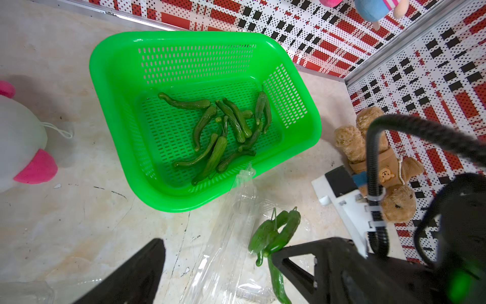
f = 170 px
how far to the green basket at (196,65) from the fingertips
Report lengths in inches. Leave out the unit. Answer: 13.9
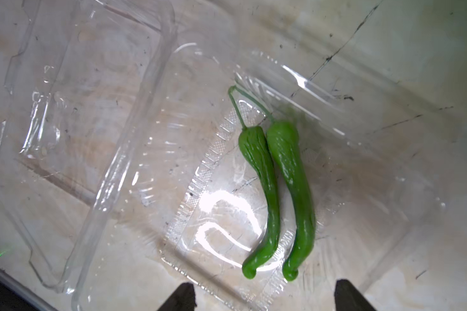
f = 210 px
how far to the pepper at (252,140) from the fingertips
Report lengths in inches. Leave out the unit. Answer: 3.2
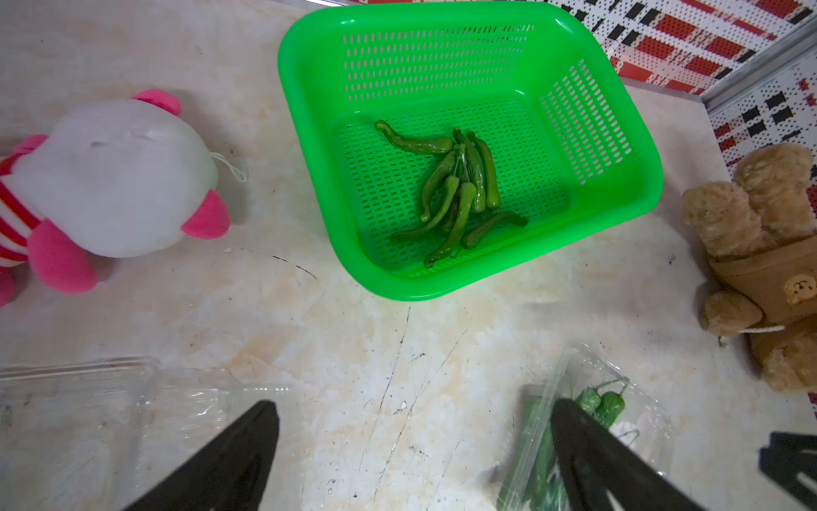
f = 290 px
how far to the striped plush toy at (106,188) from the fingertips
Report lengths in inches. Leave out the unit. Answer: 10.1
